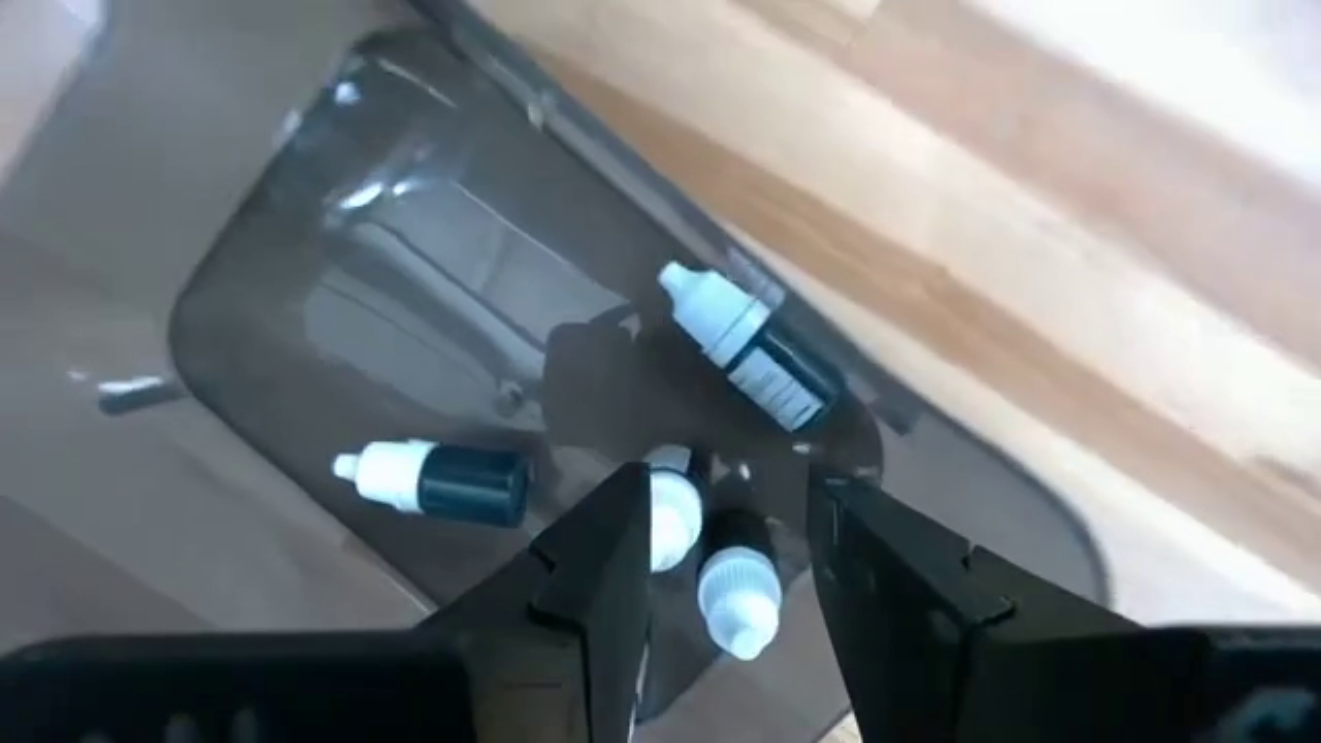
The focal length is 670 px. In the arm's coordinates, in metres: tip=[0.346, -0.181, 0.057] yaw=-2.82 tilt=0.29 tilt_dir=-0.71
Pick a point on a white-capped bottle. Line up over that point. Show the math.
White-capped bottle: at (737, 589)
Where the gripper would land: (751, 419)
Error right in the picture ~ -0.001 m
Error up in the picture ~ -0.028 m
Picture right, in the arm's axes = (cos(yaw), sin(yaw)) = (cos(-2.82), sin(-2.82)) = (-0.949, -0.316)
Picture up, in the arm's axes = (-sin(yaw), cos(yaw)) = (0.316, -0.949)
Move = error right * picture right + error up * picture up = -0.001 * (-0.949, -0.316) + (-0.028) * (0.316, -0.949) = (-0.008, 0.027) m
Goal = tip + move = (0.346, -0.181) + (-0.008, 0.027) = (0.338, -0.154) m
Distance to move = sqrt((-0.008)**2 + 0.027**2) = 0.028 m
Lined up before the move (within 0.02 m)? 0.028 >= 0.02, so no
